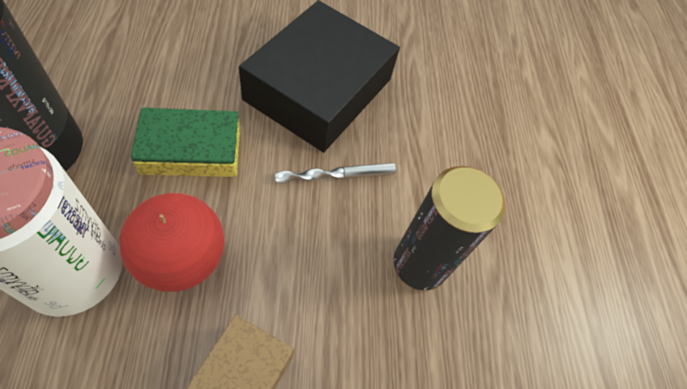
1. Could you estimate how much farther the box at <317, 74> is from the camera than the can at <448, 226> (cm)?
15 cm
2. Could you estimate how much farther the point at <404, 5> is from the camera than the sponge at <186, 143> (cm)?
18 cm
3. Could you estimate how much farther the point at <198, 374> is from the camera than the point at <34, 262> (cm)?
4 cm
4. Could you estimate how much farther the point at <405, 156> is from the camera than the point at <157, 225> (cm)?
15 cm
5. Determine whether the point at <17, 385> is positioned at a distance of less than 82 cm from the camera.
yep
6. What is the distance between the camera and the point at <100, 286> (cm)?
37 cm
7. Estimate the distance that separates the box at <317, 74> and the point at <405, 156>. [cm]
13 cm
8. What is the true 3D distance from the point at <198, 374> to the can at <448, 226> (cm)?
21 cm
